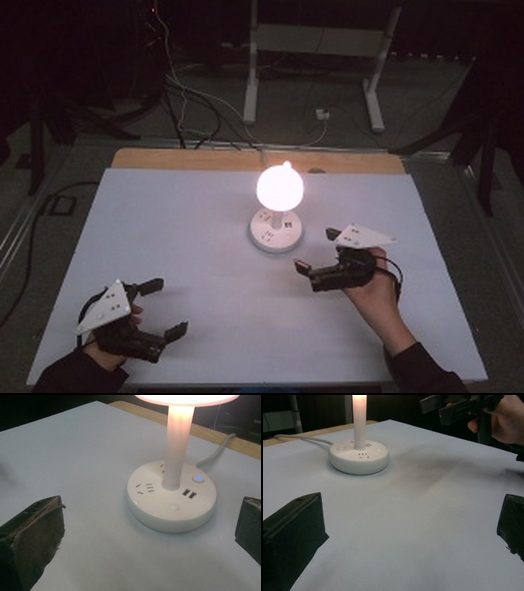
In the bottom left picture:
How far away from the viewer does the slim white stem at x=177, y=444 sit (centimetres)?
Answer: 18.0cm or so.
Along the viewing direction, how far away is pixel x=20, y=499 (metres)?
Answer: 0.261m from the camera.
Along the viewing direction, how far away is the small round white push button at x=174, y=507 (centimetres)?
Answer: Looks like 20.5cm.
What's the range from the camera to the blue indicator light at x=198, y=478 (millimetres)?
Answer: Roughly 236mm from the viewpoint.
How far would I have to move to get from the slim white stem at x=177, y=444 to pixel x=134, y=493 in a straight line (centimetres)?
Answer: Close to 7.9cm.
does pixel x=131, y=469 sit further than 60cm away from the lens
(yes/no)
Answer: No
